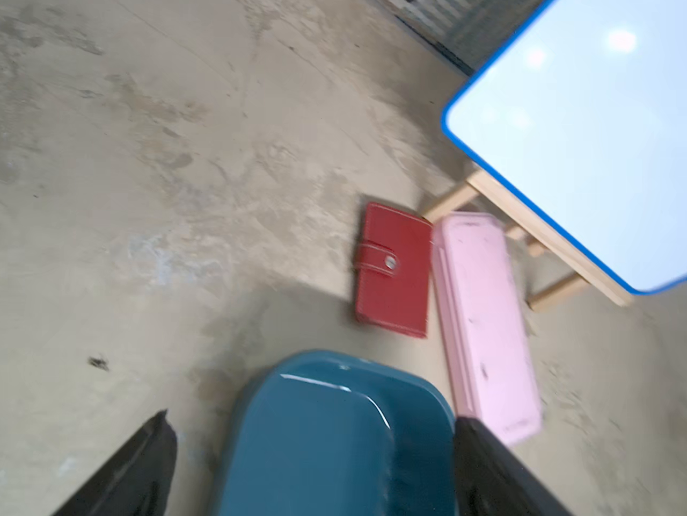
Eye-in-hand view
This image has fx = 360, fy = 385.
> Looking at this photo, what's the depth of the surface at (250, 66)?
It's about 12.0 inches away.
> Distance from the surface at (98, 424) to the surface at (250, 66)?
That's roughly 10.8 inches.
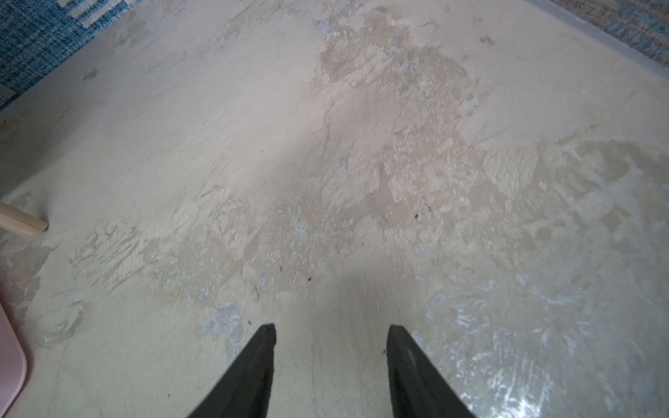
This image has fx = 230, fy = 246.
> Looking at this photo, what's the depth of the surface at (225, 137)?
It's about 8.4 inches away.
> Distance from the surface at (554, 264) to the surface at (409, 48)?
That's roughly 6.9 inches.
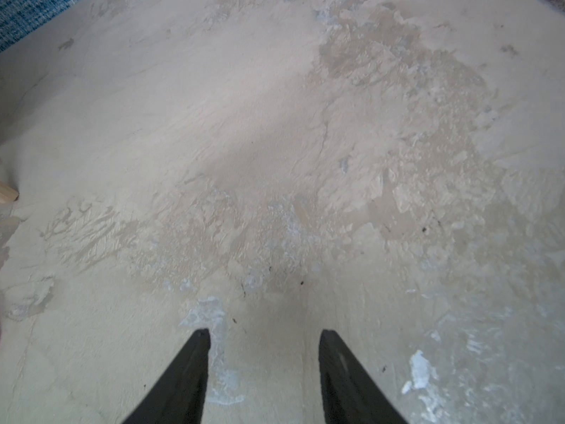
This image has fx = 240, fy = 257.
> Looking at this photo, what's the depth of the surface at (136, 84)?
It's about 9.1 inches away.
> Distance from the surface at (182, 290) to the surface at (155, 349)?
That's roughly 1.5 inches.
